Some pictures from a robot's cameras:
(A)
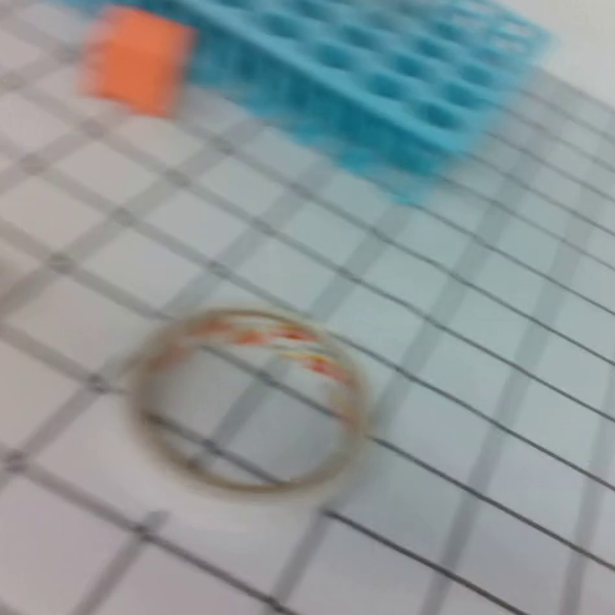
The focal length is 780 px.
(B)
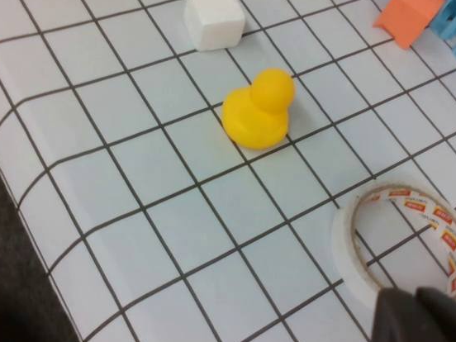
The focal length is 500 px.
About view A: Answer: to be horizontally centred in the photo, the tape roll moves right.
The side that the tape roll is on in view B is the right.
